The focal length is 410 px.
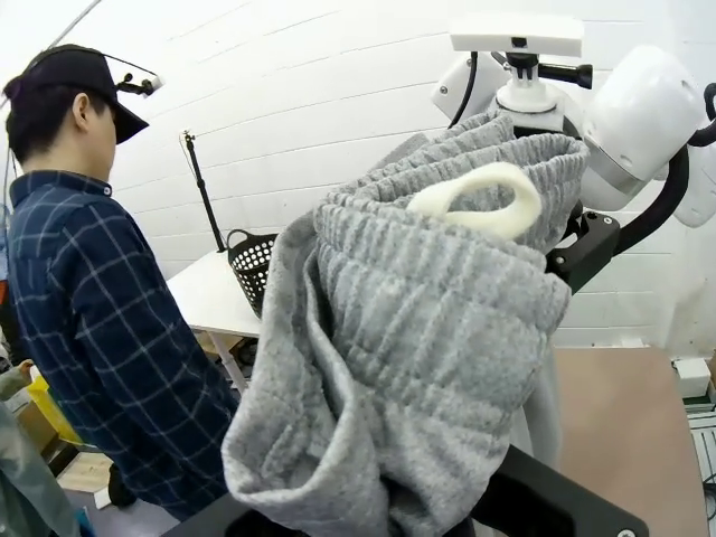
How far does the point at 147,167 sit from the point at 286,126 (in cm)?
107.4

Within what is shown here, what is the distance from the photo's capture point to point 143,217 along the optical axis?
2.434 meters

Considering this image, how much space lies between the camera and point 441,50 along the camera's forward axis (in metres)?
1.392

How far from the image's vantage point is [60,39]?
1.972 metres

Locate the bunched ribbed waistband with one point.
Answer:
(425,337)

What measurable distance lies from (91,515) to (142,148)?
211.1cm

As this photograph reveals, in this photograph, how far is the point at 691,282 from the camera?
136.2 centimetres

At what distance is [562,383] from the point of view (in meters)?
0.676

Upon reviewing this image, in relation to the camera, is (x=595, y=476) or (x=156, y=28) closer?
(x=595, y=476)

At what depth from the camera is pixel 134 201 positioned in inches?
94.44

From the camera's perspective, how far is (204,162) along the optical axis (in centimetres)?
204.2

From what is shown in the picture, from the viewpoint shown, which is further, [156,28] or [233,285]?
[156,28]

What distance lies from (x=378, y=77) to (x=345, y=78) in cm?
14.9

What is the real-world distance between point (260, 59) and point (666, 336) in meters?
2.325

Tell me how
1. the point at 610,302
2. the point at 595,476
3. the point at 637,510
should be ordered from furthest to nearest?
1. the point at 610,302
2. the point at 595,476
3. the point at 637,510

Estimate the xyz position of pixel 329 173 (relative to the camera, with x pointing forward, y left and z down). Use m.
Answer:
(1.802, 0.123, -0.455)

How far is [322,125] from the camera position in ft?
5.606

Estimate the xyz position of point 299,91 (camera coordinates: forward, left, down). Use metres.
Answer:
(1.668, 0.255, -0.815)
